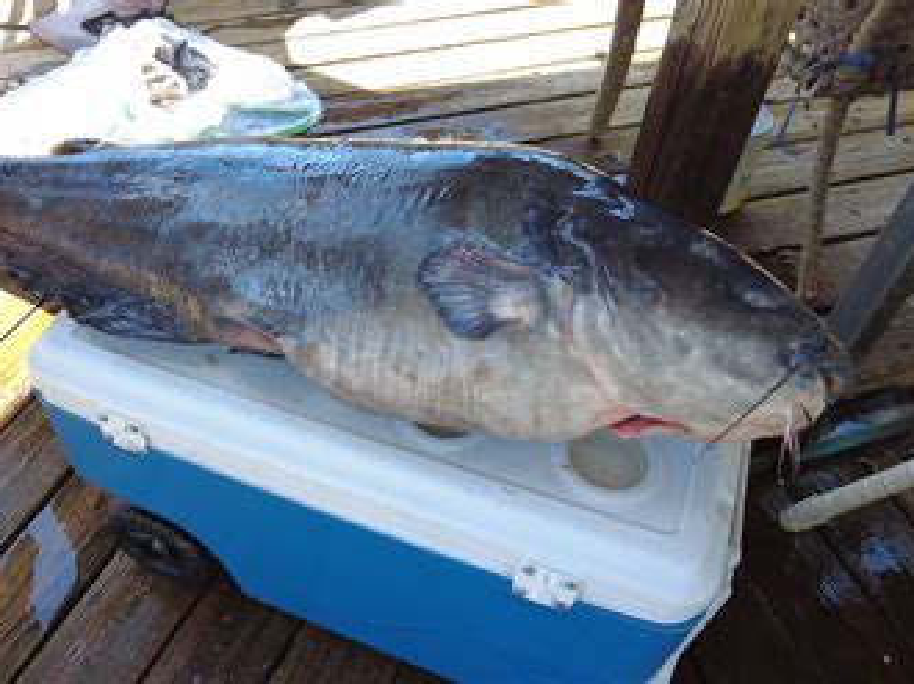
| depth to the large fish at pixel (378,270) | 87.7cm |
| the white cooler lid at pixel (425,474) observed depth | 87.0cm |
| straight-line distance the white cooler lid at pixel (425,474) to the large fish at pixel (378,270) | 20.1cm |
